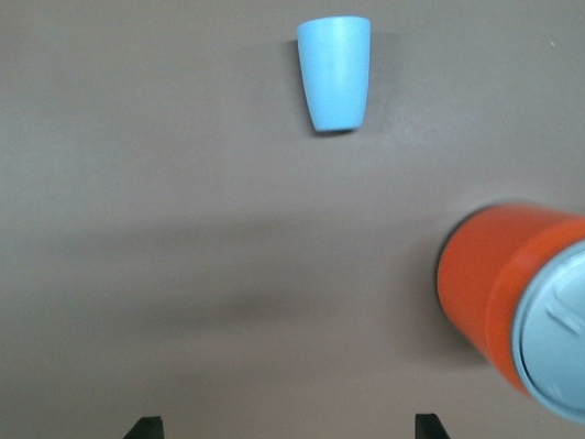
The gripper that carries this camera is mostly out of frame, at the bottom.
Input: In the direction the fingers point, how far is the light-blue cup at 333,43 ahead of the jaws? Report lengths in mm. Tell me briefly.
Output: 288 millimeters.
Input: What two moves in the plane at right angles to the fingers would put the TCP in line with the light-blue cup at 333,43? Report lengths in mm. Tell me briefly.
Output: About 29 millimeters right and 249 millimeters up.
